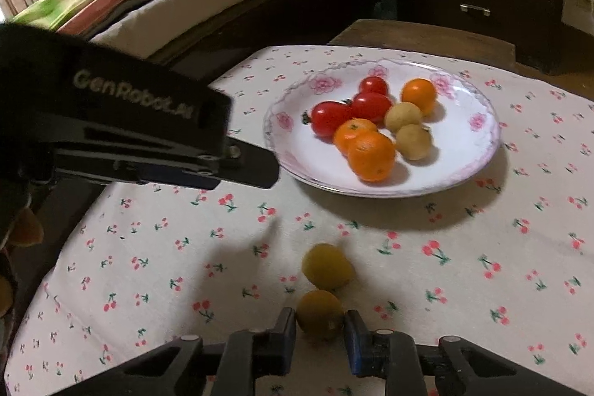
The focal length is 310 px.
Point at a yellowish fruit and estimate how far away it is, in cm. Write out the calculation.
Pixel: (325, 266)
Edges: (310, 249), (342, 285)
Size in the image = √((342 - 310)² + (285 - 249)²) = 48 px
True size ≈ 2.8 cm
Depth = focal length · true size / size in the image = 310 · 2.8 / 48 = 18.1 cm
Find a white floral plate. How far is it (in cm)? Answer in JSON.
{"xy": [464, 125], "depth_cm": 22.2}
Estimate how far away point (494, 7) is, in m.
0.603
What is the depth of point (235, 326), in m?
0.185
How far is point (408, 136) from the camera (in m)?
0.203
